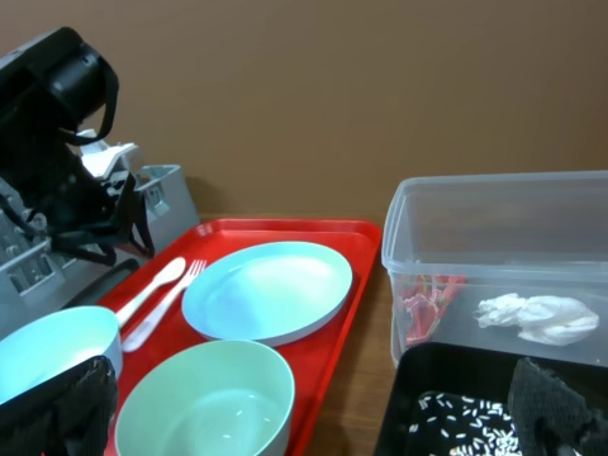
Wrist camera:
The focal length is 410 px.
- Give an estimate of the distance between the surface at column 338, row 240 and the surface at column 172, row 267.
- I get 8.7 inches.
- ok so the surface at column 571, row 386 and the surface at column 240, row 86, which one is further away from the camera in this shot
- The more distant is the surface at column 240, row 86.
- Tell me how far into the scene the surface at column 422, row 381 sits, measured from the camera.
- Its depth is about 12.0 inches.
